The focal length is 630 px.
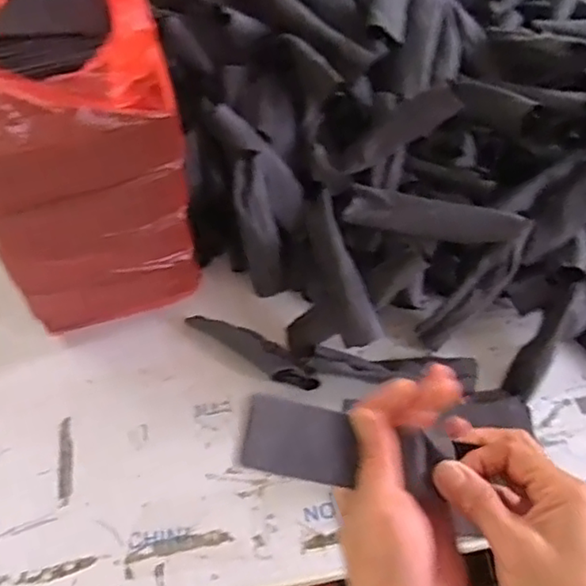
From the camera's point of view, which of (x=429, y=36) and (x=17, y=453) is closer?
(x=17, y=453)

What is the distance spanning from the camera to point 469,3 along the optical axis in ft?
2.219

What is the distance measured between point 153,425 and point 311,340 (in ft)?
0.540

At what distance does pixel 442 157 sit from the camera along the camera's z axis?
59.6 cm

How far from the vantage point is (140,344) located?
61.1 centimetres

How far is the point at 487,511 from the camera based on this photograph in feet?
1.115

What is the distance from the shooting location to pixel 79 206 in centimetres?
50.1

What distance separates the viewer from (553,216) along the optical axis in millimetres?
556

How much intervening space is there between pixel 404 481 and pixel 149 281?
327 millimetres

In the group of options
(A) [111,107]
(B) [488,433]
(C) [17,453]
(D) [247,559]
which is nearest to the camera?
(B) [488,433]

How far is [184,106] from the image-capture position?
60.1 cm

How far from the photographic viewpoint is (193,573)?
490mm

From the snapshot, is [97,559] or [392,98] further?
[392,98]

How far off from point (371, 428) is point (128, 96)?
28.1 cm

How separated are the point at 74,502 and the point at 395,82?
48.3cm

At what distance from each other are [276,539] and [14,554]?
0.212 meters

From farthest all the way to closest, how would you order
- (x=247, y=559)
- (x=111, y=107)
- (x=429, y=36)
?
1. (x=429, y=36)
2. (x=247, y=559)
3. (x=111, y=107)

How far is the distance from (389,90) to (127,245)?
0.965ft

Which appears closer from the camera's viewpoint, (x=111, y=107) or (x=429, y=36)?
(x=111, y=107)

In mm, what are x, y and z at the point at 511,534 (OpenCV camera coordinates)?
(115, 127, 329)

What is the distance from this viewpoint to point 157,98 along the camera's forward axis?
0.460 meters

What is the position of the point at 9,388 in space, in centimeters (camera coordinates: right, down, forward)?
(-26.6, 9.0, 58.7)

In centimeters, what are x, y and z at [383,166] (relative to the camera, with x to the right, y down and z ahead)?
(8.3, -11.6, 57.7)
